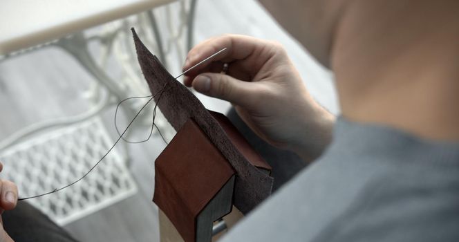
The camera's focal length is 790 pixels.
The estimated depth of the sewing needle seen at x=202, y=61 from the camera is 0.737 m.
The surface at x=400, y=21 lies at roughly 0.506 m from the camera.
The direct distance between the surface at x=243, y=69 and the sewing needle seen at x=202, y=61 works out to 0.097 m.
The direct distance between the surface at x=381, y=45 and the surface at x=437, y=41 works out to 0.036 m.
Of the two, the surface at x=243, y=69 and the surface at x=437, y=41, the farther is the surface at x=243, y=69.
